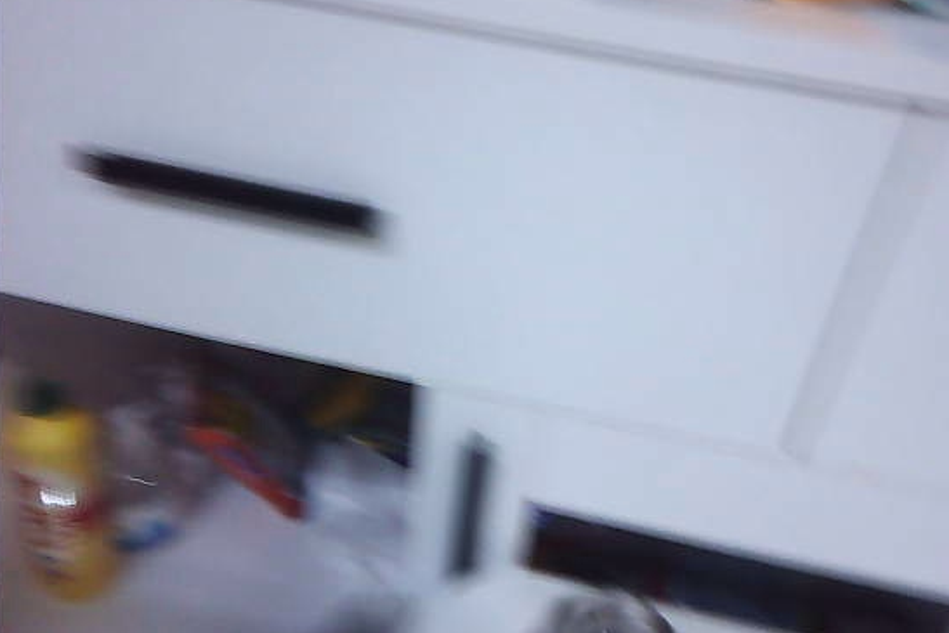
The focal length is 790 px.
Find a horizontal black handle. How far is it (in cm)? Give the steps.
Pixel: (127, 172)
Edges: (80, 162), (376, 221)
Span in the image = √((376 - 80)² + (221 - 162)²) = 302 px
Real span ≈ 14.7 cm
Distance = focal length × real span / span in the image = 790 × 14.7 / 302 = 38.5 cm
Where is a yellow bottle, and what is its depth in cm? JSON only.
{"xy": [51, 436], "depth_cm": 68.2}
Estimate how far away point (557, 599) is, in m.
0.466
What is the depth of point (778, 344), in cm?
39.6
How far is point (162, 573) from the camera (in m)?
0.802
